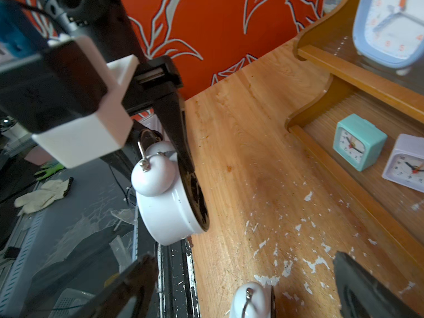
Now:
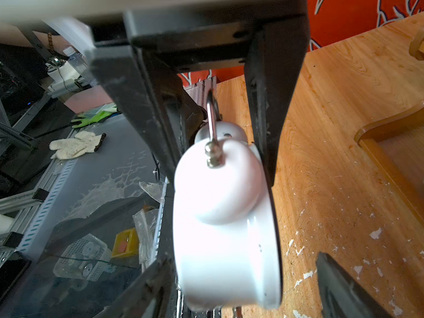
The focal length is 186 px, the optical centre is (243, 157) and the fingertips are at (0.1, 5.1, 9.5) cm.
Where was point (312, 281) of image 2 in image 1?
[266, 248]
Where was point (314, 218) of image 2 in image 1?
[263, 198]
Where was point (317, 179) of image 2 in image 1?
[263, 167]
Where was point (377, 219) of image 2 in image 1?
[308, 185]
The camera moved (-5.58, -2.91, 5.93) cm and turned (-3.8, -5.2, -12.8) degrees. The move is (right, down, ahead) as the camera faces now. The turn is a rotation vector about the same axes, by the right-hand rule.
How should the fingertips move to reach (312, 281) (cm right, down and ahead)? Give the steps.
Match in image 1: (266, 248)
Lens distortion: small
Corrected for the turn = (266, 248) rotated by (3.8, 5.2, 12.8) degrees = (263, 239)
Parallax in x = 263 − 312 = -49 px
Pixels from centre = 263 − 243 = 20 px
Depth = (focal length × move right − pixels from centre × move ahead) ÷ parallax = (186 × (-5.58) − 20 × 5.93) ÷ (-49) = (-1037.88 − 118.6) ÷ (-49) = -1156.48 ÷ (-49) = 23.6 cm
Right of the camera ≈ 8.8 cm
Down from the camera ≈ 14.6 cm
Offset = (right, down, depth) − fingertips = (8.8, 14.6, 23.6) − (0.1, 5.1, 9.5) = (8.7, 9.5, 14.1) cm
Would the fingertips close on that exact spot? no
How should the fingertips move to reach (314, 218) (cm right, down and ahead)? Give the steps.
Match in image 1: (263, 198)
Lens distortion: small
Corrected for the turn = (263, 198) rotated by (3.8, 5.2, 12.8) degrees = (272, 191)
Parallax in x = 272 − 314 = -42 px
Pixels from centre = 272 − 243 = 29 px
Depth = (focal length × move right − pixels from centre × move ahead) ÷ parallax = (186 × (-5.58) − 29 × 5.93) ÷ (-42) = (-1037.88 − 171.97) ÷ (-42) = -1209.85 ÷ (-42) = 28.8 cm
Right of the camera ≈ 11.0 cm
Down from the camera ≈ 8.8 cm
Offset = (right, down, depth) − fingertips = (11.0, 8.8, 28.8) − (0.1, 5.1, 9.5) = (10.9, 3.7, 19.3) cm
Would the fingertips close on that exact spot? no
